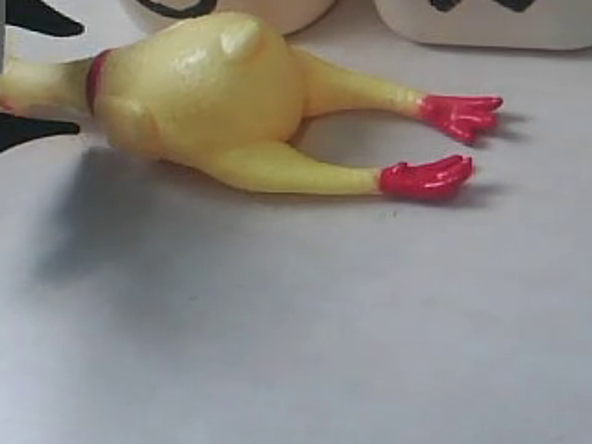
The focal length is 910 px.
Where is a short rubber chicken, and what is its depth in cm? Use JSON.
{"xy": [211, 93], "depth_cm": 45.8}
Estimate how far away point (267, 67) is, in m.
0.46
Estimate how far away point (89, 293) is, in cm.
49.4
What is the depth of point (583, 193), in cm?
41.7
